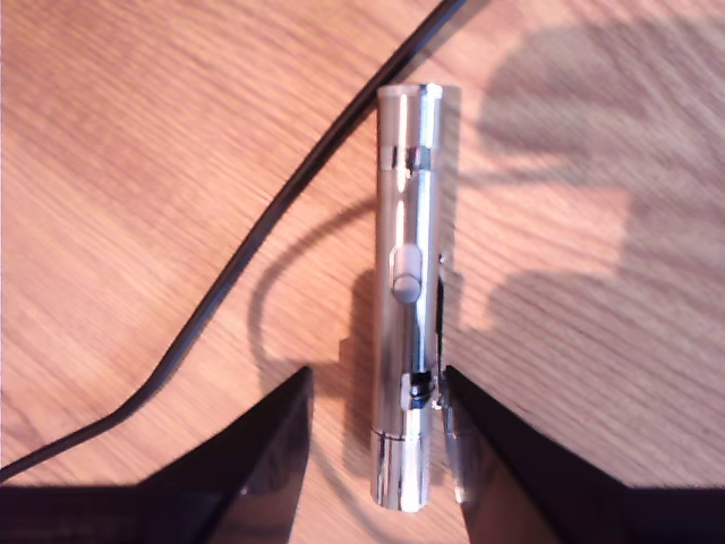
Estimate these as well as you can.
Distance of the pointer seen at (408, 285) from the lens?
(A) 27.4cm (B) 18.7cm (C) 12.8cm (D) 8.7cm
(C)
depth from camera for the spot at (651, 482)
(A) 7.0cm (B) 28.9cm (C) 14.3cm
(C)
Which is further off, the spot at (273, 333) or the spot at (654, 147)?
(A) the spot at (654, 147) (B) the spot at (273, 333)
(B)
